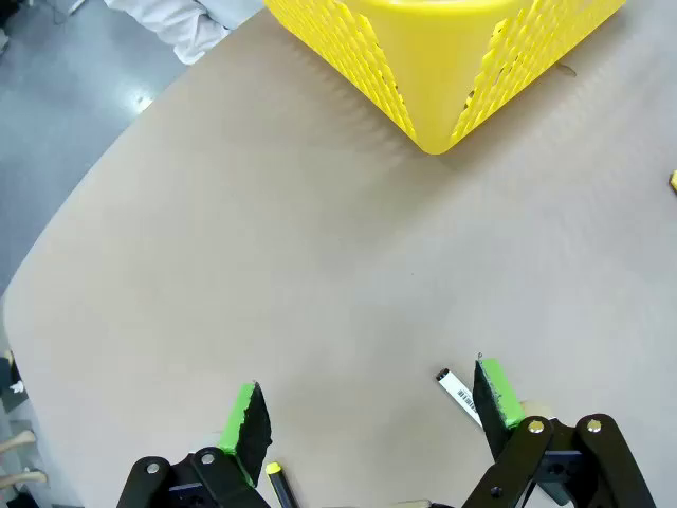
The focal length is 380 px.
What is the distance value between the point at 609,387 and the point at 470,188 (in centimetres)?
16.9

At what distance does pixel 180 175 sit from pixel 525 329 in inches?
11.14

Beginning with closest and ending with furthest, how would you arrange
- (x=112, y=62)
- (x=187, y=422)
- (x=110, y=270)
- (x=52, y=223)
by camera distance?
(x=187, y=422) → (x=110, y=270) → (x=52, y=223) → (x=112, y=62)

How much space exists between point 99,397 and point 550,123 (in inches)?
17.04

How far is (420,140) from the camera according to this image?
20.7 cm

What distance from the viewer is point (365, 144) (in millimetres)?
262

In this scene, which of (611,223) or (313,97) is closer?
(611,223)

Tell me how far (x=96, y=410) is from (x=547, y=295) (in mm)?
378

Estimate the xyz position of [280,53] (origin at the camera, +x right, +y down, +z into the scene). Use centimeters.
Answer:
(-4.7, -17.2, 29.0)

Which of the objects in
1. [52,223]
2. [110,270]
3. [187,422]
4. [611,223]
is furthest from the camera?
[52,223]

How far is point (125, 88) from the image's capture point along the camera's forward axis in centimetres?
153.7

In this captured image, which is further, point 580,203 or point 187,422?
point 187,422

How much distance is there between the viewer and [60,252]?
0.318 meters

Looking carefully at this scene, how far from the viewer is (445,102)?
0.466 ft

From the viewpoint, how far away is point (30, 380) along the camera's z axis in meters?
0.310

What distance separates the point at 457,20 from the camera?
0.077m

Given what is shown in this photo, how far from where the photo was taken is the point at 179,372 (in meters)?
0.268

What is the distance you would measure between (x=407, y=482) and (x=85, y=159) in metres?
1.910

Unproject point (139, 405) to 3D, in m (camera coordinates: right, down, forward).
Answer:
(-0.164, 0.123, 0.273)

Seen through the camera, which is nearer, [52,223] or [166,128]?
[166,128]

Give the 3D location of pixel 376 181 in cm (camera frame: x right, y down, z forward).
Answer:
(2.7, -5.2, 25.7)

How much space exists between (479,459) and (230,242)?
0.231 m

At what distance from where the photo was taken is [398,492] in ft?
0.730
